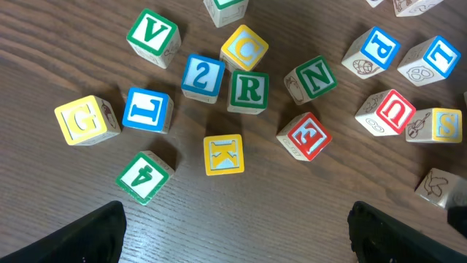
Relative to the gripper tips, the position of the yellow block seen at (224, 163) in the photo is higher.
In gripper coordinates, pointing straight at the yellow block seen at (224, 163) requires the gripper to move down.
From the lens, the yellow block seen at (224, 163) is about 18 centimetres away.
